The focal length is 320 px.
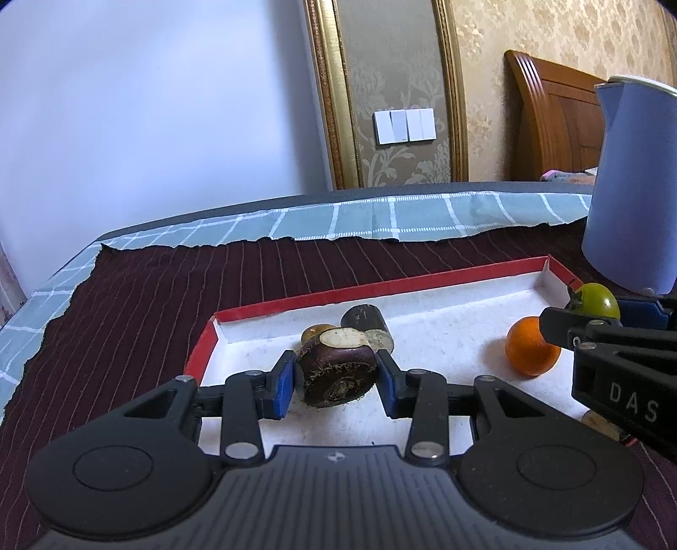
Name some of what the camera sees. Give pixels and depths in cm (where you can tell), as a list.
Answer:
- dark brown water chestnut (336, 372)
- orange (528, 346): 17.6 cm
- dark striped cloth (126, 305): 34.5 cm
- red-rimmed white tray (381, 288): 25.1 cm

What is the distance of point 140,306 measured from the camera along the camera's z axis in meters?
0.336

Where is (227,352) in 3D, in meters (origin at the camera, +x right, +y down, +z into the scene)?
(-0.090, 0.058, 0.247)

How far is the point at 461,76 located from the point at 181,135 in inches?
30.98

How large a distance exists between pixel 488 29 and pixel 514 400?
3.607 feet

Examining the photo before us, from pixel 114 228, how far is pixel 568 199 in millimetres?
1153

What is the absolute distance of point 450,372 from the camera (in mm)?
204

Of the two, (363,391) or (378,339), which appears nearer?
(363,391)

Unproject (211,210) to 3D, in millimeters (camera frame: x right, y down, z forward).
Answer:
(-265, -152, 625)

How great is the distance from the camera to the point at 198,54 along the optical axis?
2.047 ft

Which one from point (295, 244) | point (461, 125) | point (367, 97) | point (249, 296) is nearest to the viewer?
point (249, 296)

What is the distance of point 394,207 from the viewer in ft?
1.561

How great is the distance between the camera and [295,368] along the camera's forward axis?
13.1 centimetres

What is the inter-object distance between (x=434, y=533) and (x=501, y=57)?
1.141 meters

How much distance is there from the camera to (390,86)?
2.265 feet

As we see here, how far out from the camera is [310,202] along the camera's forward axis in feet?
1.806

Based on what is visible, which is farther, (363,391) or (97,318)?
(97,318)

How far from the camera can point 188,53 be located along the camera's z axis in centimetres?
61.6
